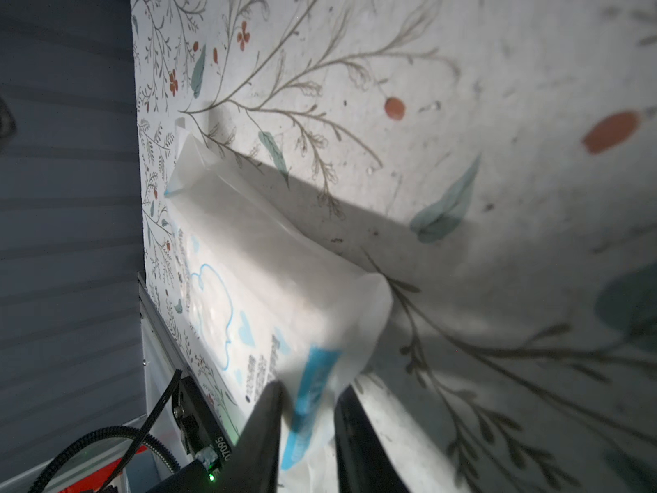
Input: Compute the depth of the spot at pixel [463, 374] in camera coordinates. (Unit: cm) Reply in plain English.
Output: Roughly 8.4 cm from the viewpoint.
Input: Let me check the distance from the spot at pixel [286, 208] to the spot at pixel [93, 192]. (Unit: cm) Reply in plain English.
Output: About 35.6 cm.
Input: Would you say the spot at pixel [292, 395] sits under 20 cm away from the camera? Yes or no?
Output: Yes.
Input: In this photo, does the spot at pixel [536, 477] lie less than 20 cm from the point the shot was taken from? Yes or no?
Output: Yes.
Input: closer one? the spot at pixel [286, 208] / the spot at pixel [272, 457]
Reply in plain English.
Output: The spot at pixel [272, 457] is closer.
